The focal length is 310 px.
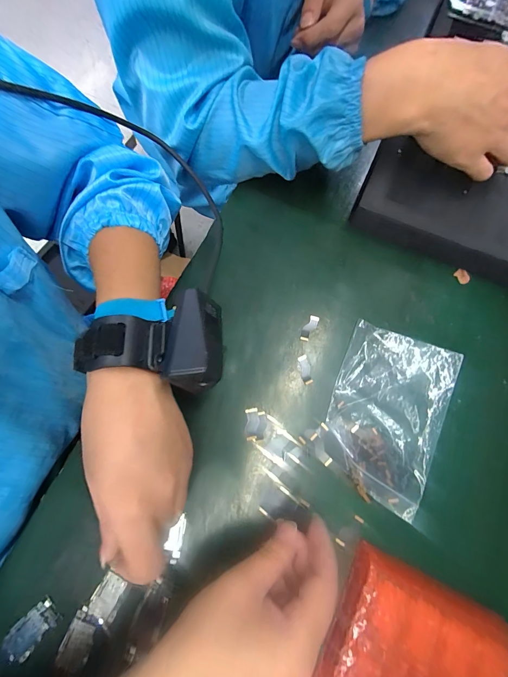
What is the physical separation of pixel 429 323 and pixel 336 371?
108mm

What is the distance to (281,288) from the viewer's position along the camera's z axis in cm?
31.5

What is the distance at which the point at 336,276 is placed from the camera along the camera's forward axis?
0.325 metres

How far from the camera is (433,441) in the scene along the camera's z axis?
267mm

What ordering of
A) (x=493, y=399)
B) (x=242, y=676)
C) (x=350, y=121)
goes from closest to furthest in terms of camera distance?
1. (x=242, y=676)
2. (x=350, y=121)
3. (x=493, y=399)

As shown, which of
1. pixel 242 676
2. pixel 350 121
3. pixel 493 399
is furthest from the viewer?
pixel 493 399

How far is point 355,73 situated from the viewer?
0.823 feet

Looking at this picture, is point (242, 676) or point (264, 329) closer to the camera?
point (242, 676)

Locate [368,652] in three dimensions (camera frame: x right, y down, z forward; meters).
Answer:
(0.077, 0.211, 0.207)

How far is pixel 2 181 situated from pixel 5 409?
0.517 ft

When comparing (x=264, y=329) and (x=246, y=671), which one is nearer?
(x=246, y=671)

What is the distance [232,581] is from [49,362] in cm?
22.2

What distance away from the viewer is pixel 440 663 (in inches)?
8.05

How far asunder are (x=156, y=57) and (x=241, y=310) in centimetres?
24.4

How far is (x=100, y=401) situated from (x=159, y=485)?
6.4cm

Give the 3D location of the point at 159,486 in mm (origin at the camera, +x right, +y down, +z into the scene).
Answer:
(-55, 87, 180)

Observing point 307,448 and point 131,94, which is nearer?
point 307,448

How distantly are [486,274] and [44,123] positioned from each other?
41.0 centimetres

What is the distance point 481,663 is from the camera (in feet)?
0.671

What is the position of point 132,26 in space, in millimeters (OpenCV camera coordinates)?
(-104, -267, 262)

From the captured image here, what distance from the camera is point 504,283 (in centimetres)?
31.7

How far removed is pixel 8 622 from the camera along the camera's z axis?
0.747ft

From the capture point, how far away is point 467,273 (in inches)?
12.75
